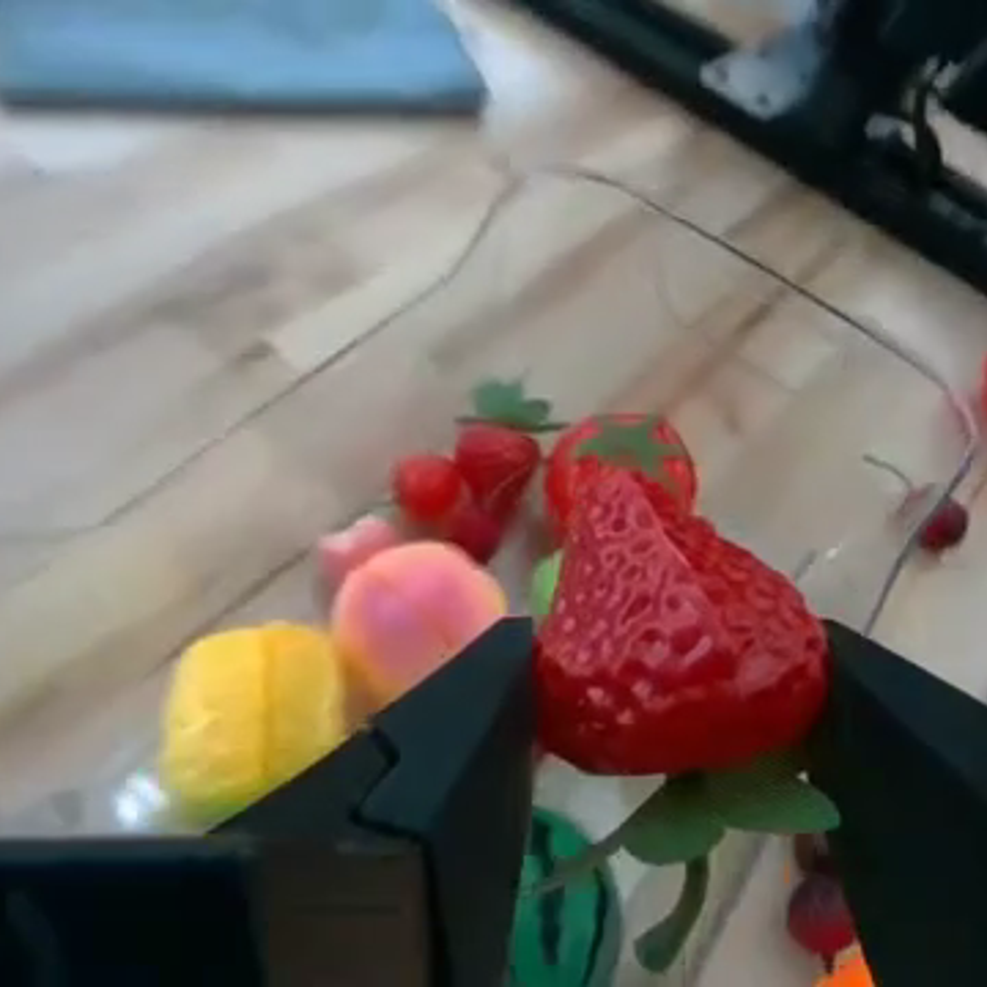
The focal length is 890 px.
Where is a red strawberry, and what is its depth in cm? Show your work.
Position in the image: (681, 642)
Edges: (552, 606), (822, 678)
Size in the image = √((822 - 552)² + (678 - 606)²) = 279 px
Real size ≈ 3.2 cm
Distance = focal length · real size / size in the image = 890 · 3.2 / 279 = 10.2 cm
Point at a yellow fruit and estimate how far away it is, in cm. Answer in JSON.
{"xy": [256, 697], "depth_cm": 22.9}
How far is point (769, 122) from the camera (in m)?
0.53
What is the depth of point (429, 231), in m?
0.43
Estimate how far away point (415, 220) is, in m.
0.43
